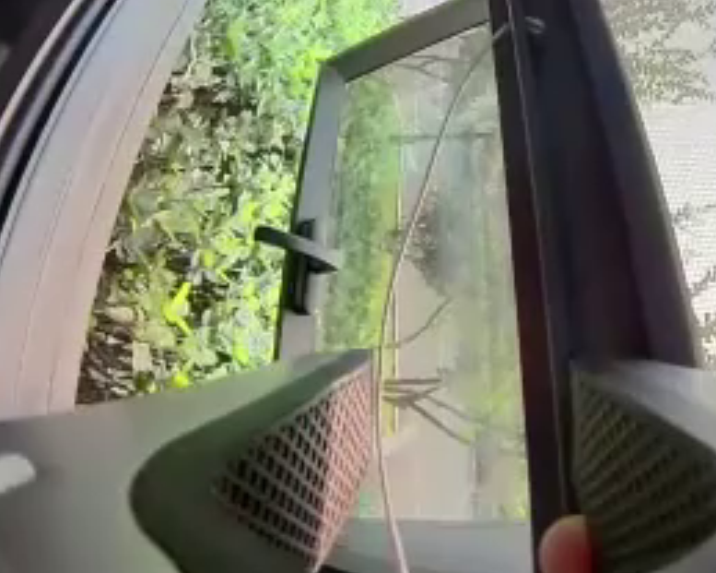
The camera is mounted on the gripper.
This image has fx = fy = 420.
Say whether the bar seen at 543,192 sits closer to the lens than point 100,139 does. Yes.
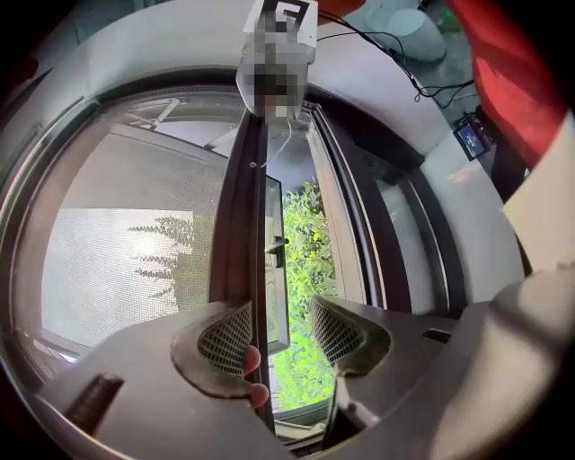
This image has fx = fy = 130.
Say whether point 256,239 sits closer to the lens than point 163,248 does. Yes.
